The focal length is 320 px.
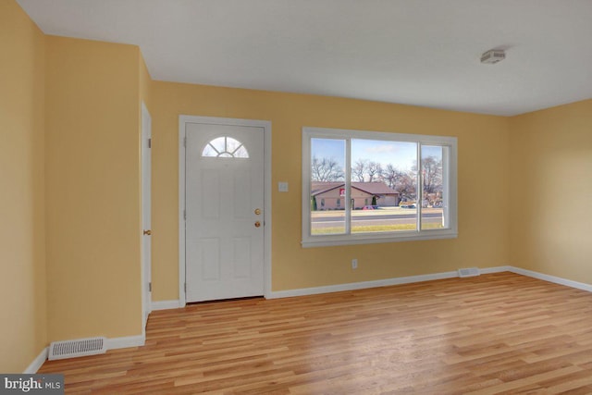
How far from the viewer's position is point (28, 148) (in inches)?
89.4

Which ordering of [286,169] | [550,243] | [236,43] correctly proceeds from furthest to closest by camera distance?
[550,243], [286,169], [236,43]

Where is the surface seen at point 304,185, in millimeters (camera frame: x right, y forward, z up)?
(114, 4109, 155)

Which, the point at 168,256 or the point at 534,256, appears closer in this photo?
the point at 168,256

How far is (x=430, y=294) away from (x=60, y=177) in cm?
420

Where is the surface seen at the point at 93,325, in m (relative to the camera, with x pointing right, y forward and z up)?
(-1.68, 2.65, -1.06)

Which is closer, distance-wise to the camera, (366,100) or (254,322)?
(254,322)

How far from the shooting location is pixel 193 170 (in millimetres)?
3713

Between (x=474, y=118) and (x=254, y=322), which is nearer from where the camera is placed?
(x=254, y=322)

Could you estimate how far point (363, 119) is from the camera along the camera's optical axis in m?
4.38

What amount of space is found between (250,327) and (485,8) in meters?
3.24

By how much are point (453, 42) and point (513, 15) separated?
46 cm

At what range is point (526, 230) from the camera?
509 centimetres

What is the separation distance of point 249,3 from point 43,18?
4.96 ft

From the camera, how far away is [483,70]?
3.24 m

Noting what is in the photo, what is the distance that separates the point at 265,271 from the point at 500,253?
4.03 meters

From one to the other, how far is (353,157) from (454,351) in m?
2.58

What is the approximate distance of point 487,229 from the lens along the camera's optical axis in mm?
5180

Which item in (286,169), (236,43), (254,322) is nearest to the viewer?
(236,43)

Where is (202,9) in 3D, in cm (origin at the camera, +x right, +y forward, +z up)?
(-64, 216, 127)

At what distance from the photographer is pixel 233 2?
207 cm

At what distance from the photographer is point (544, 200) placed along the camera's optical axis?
482cm

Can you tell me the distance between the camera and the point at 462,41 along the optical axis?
8.52 ft
